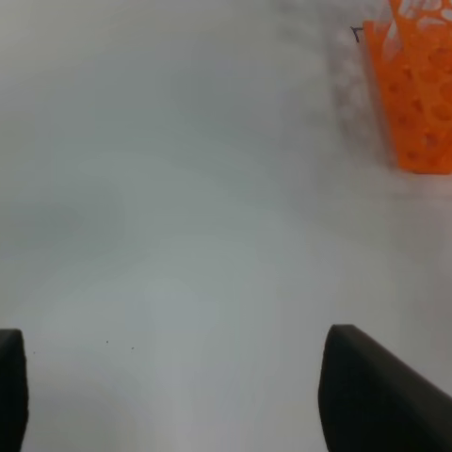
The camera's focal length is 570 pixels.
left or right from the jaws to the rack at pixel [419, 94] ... right
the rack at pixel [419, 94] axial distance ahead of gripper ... 13 in
